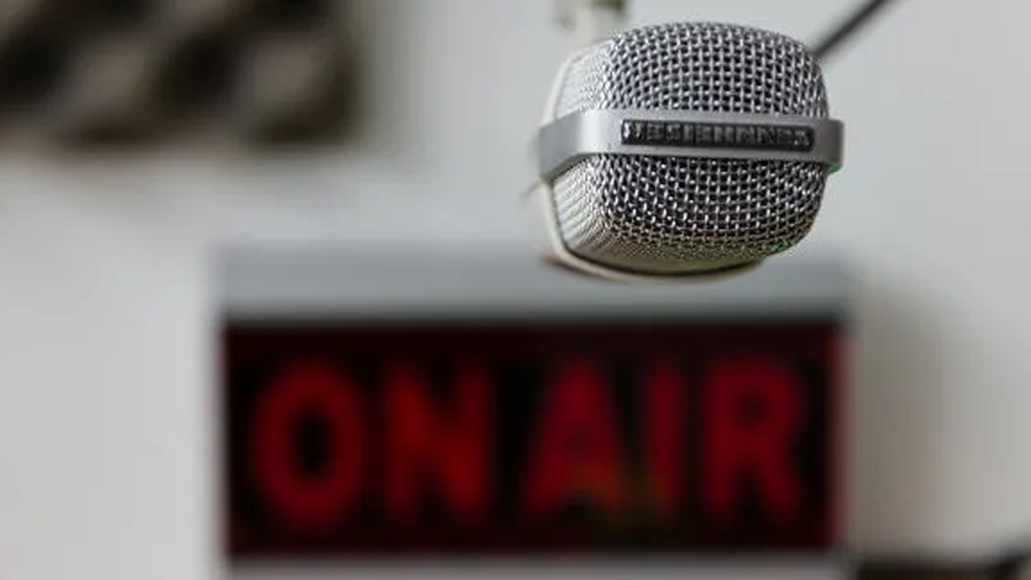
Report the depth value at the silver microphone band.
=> Its depth is about 16.9 in.
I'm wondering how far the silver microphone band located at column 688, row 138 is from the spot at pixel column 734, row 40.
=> I get 0.9 in.
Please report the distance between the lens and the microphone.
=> The microphone sits about 16.8 in away.
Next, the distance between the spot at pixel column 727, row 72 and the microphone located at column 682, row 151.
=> That's roughly 0.7 in.
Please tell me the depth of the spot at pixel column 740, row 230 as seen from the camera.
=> About 17.1 in from the camera.
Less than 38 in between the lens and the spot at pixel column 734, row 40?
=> Yes
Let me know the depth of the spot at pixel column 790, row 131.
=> Its depth is about 16.9 in.
